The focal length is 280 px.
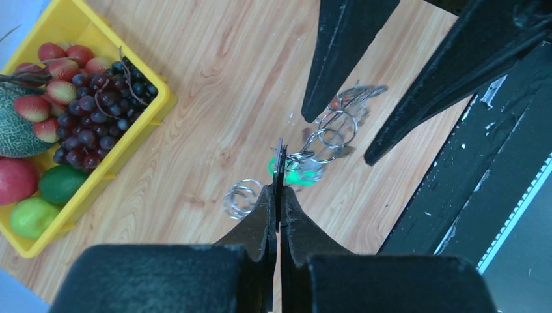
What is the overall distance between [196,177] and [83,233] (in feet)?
0.812

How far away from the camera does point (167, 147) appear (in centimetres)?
47.2

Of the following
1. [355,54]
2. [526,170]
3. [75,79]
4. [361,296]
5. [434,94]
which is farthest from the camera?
[75,79]

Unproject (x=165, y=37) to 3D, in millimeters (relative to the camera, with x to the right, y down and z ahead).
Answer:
(-194, -203, 468)

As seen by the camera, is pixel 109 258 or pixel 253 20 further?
pixel 253 20

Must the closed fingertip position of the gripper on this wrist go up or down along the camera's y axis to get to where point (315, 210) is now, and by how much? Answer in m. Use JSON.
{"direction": "down", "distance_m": 0.060}

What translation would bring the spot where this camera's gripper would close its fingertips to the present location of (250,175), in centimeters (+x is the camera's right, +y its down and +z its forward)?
(-4.6, 0.9, 29.8)

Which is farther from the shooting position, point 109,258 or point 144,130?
point 144,130

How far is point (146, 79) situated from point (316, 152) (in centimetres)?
28.0

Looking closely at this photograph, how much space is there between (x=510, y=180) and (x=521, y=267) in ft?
0.389

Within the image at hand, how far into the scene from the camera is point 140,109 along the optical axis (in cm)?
43.9

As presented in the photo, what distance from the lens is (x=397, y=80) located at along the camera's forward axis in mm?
404

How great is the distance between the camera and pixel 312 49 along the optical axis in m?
0.425

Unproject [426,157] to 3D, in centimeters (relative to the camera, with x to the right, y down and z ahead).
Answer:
(20.8, -0.2, 39.9)

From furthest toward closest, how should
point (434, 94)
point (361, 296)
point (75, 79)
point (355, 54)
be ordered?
point (75, 79)
point (355, 54)
point (434, 94)
point (361, 296)

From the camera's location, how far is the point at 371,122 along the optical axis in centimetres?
41.2

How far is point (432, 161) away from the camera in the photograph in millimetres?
401

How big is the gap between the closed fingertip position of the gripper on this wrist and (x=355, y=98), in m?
0.307

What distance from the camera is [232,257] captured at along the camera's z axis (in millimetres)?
33

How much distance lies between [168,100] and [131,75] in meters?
0.061

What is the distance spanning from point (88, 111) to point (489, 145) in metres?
0.559

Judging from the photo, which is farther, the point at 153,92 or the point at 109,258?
the point at 153,92

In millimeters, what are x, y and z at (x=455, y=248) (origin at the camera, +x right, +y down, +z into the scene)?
(244, 125, 389)

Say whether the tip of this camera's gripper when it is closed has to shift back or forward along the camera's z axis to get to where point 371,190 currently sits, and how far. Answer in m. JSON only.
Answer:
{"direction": "forward", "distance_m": 0.265}

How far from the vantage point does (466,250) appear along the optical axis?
38.6 cm

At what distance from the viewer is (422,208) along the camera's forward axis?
40.0 cm

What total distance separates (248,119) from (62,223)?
1.115 feet
